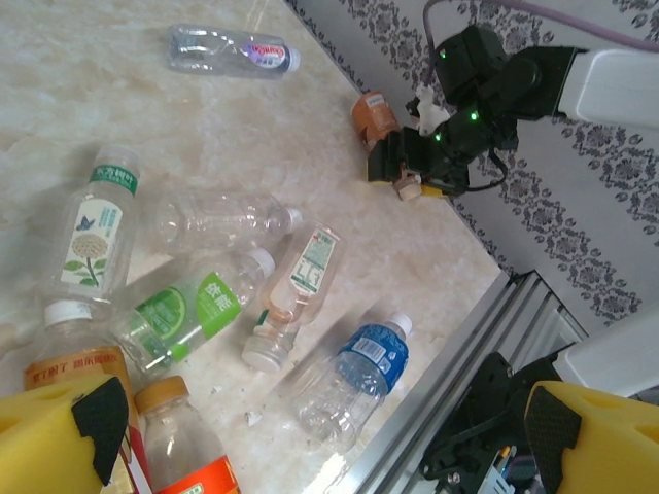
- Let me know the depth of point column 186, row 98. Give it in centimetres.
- 50.3 centimeters
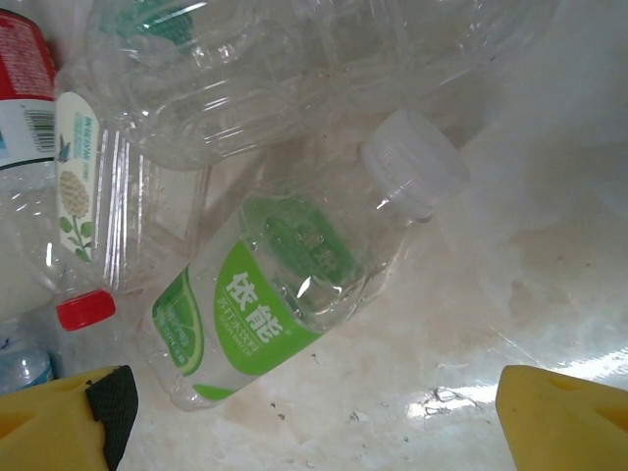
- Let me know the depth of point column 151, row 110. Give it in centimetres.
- 16.3 centimeters
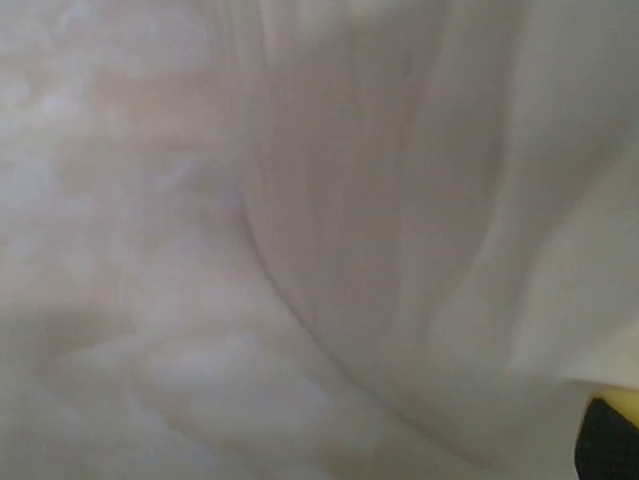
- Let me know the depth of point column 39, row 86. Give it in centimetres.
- 22.4 centimeters
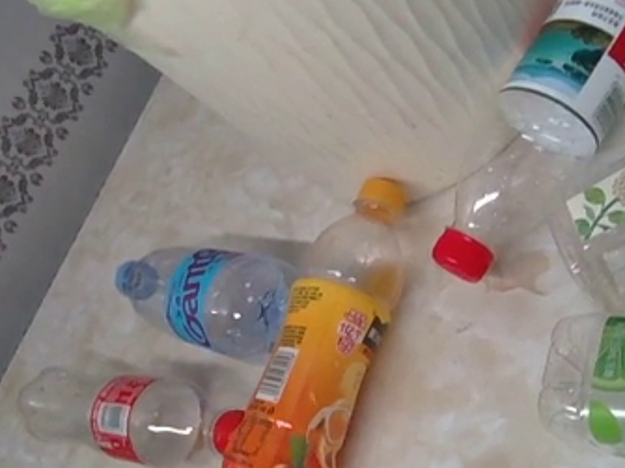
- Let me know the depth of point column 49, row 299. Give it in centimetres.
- 75.6 centimeters
